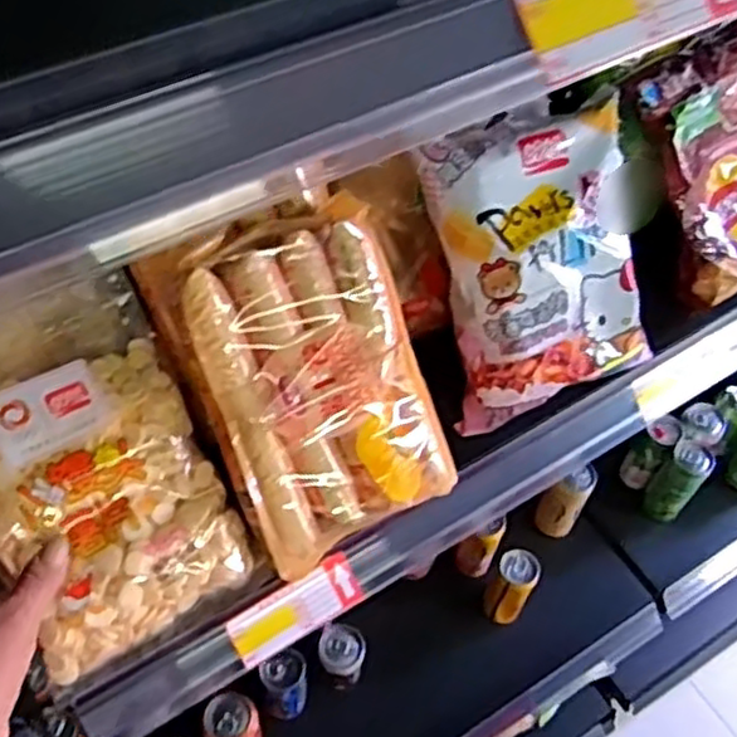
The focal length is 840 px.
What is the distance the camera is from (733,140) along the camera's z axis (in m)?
0.713

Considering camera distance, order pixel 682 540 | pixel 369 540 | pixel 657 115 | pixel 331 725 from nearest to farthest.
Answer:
pixel 369 540
pixel 657 115
pixel 331 725
pixel 682 540

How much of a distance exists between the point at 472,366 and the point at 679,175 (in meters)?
0.231

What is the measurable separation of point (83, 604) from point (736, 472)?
3.492 ft

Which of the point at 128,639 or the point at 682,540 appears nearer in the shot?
the point at 128,639

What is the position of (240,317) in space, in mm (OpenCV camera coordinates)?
(-77, -30, 506)

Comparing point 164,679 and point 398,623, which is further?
point 398,623

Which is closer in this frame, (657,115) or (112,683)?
(112,683)

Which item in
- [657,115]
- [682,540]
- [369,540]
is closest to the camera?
[369,540]

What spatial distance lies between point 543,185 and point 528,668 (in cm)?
75.6

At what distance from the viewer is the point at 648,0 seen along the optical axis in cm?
29.2

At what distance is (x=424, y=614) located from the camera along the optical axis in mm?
1157

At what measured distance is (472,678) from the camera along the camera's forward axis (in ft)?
3.660

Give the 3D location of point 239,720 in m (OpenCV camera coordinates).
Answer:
(-0.146, 0.398, 0.936)

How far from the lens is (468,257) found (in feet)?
1.927

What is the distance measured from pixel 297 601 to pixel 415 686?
2.036 feet

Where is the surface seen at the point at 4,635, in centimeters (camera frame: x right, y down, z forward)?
(-18.2, 13.4, 41.5)

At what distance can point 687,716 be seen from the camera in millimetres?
1544

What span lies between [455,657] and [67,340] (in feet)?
2.548

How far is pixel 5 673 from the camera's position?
408mm

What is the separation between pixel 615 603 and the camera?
119.4 cm

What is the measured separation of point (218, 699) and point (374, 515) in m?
0.506

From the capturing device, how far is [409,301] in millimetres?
648
